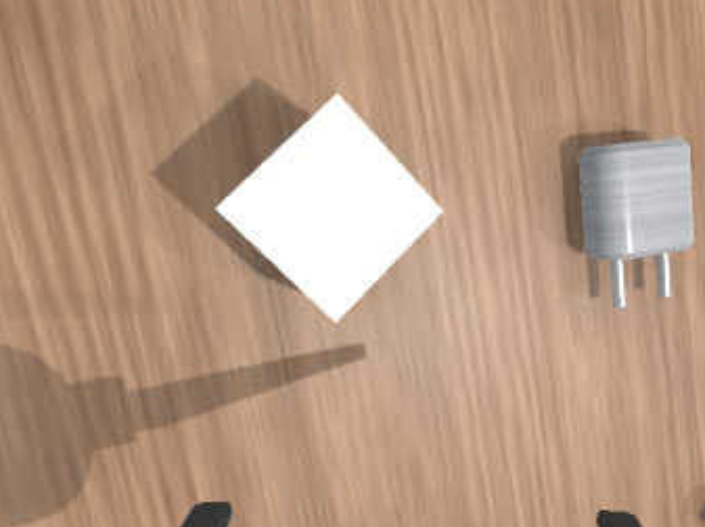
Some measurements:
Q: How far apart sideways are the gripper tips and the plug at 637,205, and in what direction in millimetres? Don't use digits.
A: Right by sixty-nine millimetres.
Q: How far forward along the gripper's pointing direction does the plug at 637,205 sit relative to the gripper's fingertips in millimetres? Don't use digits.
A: Ninety millimetres.
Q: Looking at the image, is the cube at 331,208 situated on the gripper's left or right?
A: Left.
